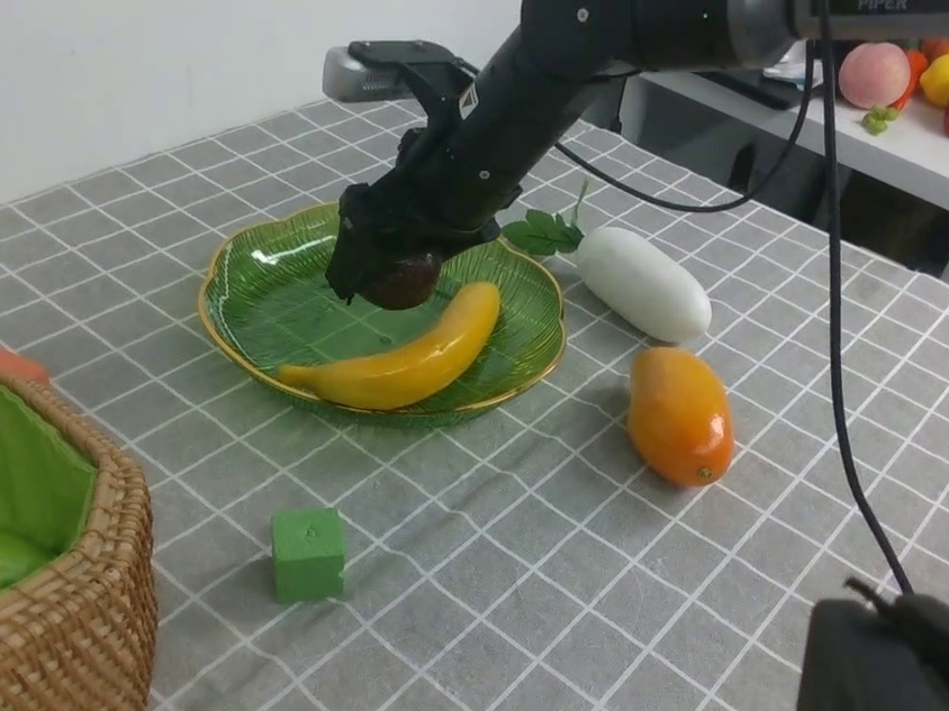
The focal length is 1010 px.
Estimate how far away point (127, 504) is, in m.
0.417
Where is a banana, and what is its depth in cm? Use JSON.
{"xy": [386, 380], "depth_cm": 62.2}
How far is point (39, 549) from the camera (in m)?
0.463
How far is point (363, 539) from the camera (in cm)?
57.6
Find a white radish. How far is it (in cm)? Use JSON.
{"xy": [650, 290], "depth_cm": 74.7}
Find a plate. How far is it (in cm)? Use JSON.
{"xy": [276, 318], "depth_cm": 70.5}
